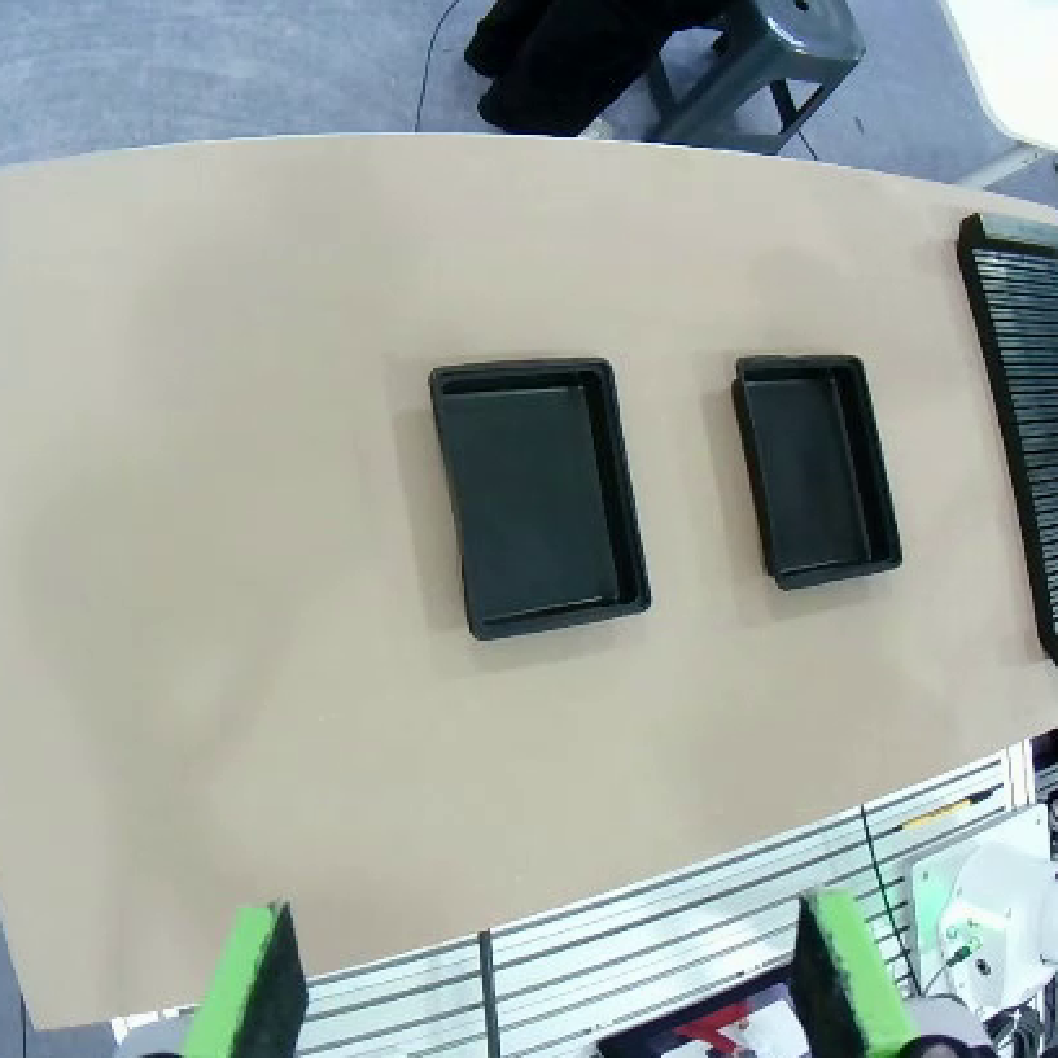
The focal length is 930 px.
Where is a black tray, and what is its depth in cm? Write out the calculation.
Position in the image: (527, 429)
Opposite edges: (519, 364), (561, 625)
Span in pixels = sqrt((561 - 519)**2 + (625 - 364)**2) = 264 px
True span ~ 18.8 cm
Distance from the camera = focal length * true span / span in pixels = 930 * 18.8 / 264 = 66.2 cm
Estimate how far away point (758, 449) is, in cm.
72.6
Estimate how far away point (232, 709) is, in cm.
58.4
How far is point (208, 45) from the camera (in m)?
1.397
